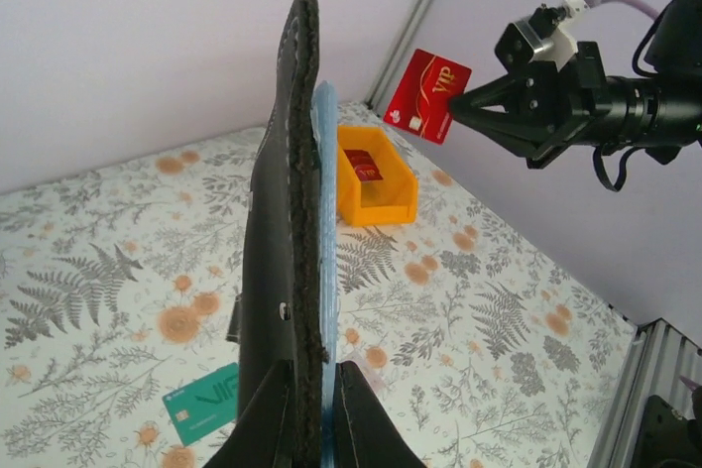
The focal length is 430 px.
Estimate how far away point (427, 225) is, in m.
0.752
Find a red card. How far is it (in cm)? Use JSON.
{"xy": [436, 78], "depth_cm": 36.9}
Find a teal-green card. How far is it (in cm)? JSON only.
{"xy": [199, 404], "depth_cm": 43.2}
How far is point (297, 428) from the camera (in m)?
0.071
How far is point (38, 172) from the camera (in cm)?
53.4
